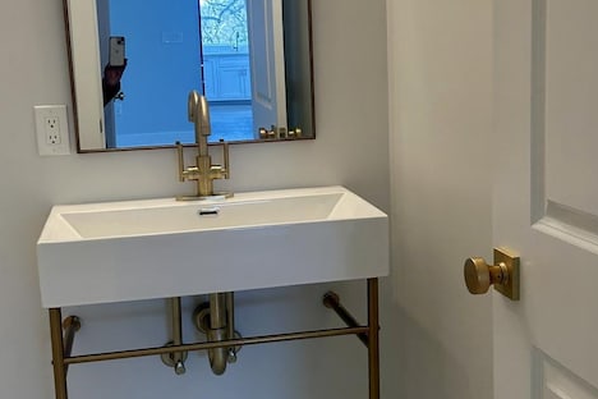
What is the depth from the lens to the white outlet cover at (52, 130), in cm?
185.1
